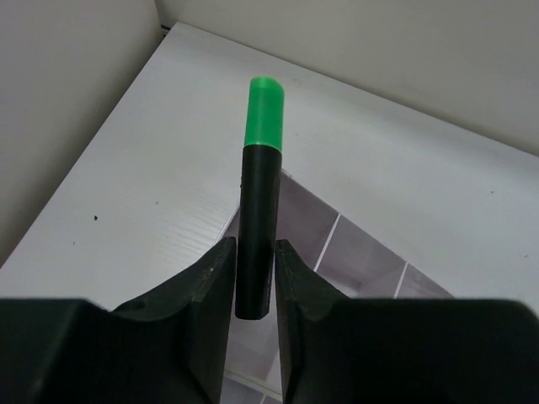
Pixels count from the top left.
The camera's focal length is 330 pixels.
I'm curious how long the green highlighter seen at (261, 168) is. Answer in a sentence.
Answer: The length of the green highlighter seen at (261, 168) is about 4.1 inches.
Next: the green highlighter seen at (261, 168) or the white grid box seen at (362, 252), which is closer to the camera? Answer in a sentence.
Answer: In this photo, of the green highlighter seen at (261, 168) and the white grid box seen at (362, 252), the one closer to the camera is the green highlighter.
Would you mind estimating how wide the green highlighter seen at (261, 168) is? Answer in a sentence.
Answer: The true width of the green highlighter seen at (261, 168) is 0.6 inches.
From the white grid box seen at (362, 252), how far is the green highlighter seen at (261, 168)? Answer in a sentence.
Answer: The straight-line distance between the white grid box seen at (362, 252) and the green highlighter seen at (261, 168) is 4.3 inches.
